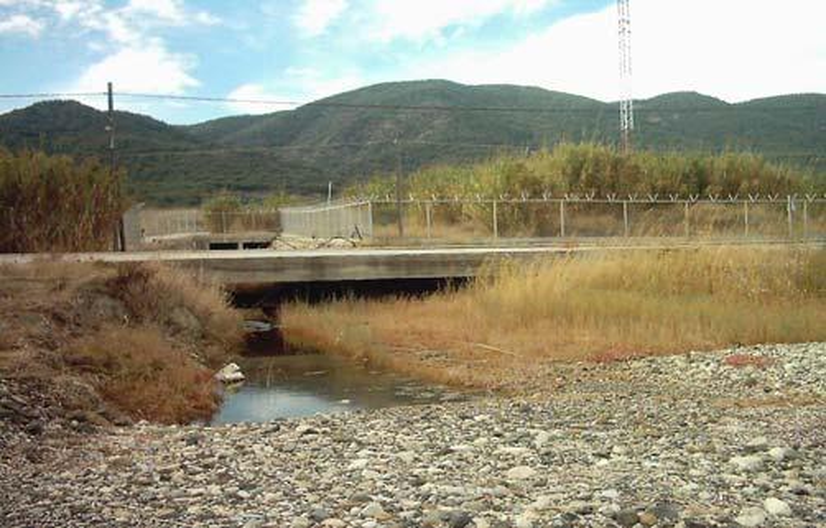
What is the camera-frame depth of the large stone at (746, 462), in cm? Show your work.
Edge pixels: (729, 463), (764, 462)
Physical size across the line of sight ≈ 24.8 cm
Size in pixels = sqrt((764 - 729)^2 + (463 - 462)^2) = 35 px
Focal length ≈ 830 px
Distance from the camera = focal length * physical size / size in pixels = 830 * 24.8 / 35 = 588.1 cm
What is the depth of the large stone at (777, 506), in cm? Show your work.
Edge pixels: (762, 504), (791, 509)
Physical size across the line of sight ≈ 17.3 cm
Size in pixels = sqrt((791 - 762)^2 + (509 - 504)^2) = 29 px
Distance from the camera = focal length * physical size / size in pixels = 830 * 17.3 / 29 = 495.1 cm
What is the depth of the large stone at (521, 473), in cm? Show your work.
Edge pixels: (506, 472), (536, 472)
Physical size across the line of sight ≈ 21.1 cm
Size in pixels = 536 - 506 = 30 px
Distance from the camera = focal length * physical size / size in pixels = 830 * 21.1 / 30 = 583.8 cm
